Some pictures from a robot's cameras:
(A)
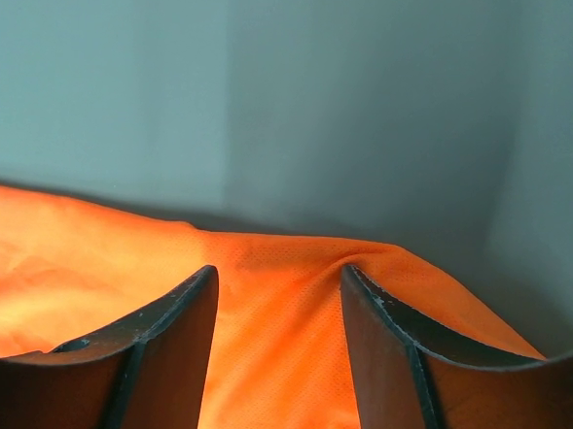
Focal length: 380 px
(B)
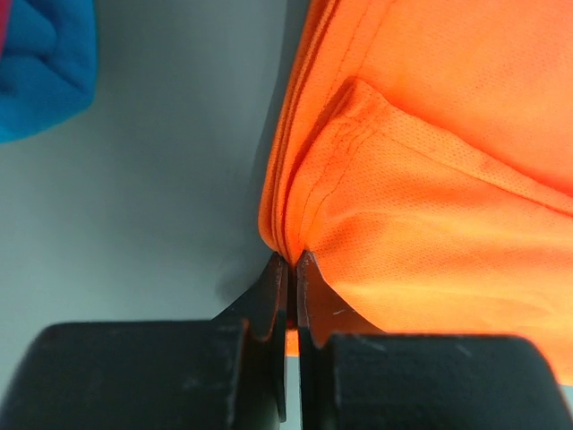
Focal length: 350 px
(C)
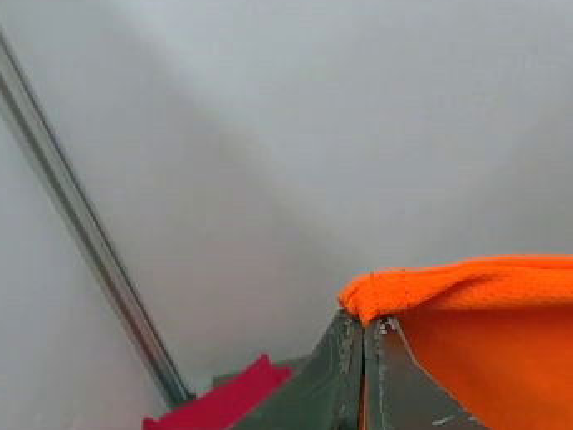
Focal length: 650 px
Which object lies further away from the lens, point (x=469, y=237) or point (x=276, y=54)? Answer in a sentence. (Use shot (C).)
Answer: Point (x=469, y=237), it's more distant.
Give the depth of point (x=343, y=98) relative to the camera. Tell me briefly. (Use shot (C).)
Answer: Depth: 74.4 centimetres.
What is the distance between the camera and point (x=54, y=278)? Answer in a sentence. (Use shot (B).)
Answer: The depth is 13.8 centimetres.
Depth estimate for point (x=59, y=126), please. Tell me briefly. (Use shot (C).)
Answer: About 75.3 centimetres.
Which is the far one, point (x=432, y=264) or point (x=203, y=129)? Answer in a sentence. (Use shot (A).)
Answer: I think point (x=203, y=129).
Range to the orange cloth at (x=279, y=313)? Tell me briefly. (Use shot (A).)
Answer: 15.6 centimetres, roughly.
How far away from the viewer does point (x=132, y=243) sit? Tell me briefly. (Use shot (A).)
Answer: Close to 18.2 centimetres.
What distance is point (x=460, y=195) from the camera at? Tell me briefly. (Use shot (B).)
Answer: Approximately 13.2 centimetres.
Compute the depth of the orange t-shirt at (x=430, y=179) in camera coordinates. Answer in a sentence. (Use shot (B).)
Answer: That's 13.0 centimetres.
